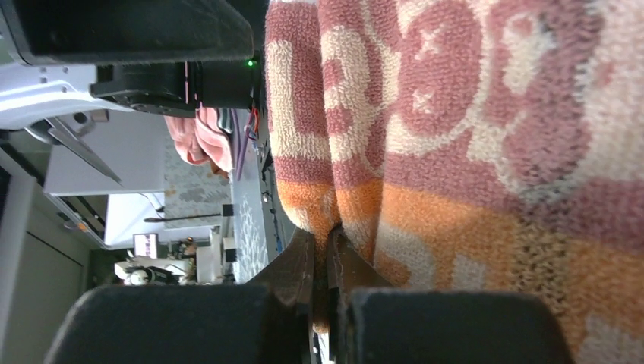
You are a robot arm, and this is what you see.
The lateral move that lines the hand up with the towel at (457, 105) is 0.033m to the right.
The towel at (457, 105) is at a depth of 0.079m.
